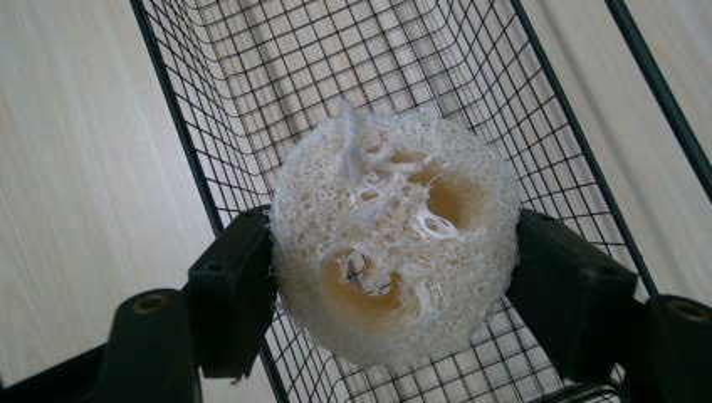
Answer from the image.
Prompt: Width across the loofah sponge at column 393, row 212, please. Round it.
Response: 5 cm

